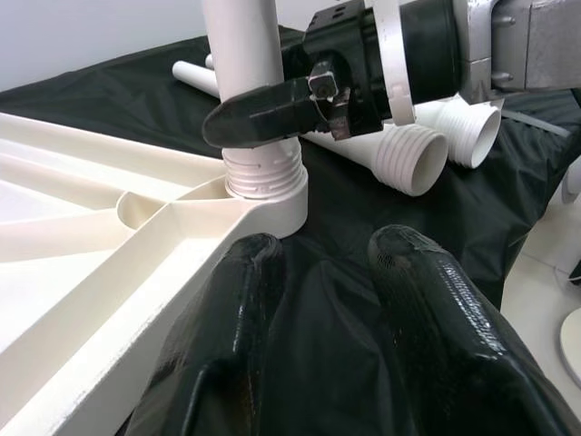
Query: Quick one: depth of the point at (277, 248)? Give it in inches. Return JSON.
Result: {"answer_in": 3.6}
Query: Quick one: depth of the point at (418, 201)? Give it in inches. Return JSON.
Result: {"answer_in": 11.0}
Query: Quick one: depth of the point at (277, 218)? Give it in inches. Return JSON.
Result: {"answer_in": 9.4}
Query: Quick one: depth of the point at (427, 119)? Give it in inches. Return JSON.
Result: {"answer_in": 11.4}
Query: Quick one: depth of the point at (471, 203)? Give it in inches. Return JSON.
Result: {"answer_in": 11.0}
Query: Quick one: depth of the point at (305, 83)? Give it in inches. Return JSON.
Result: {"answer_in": 6.9}
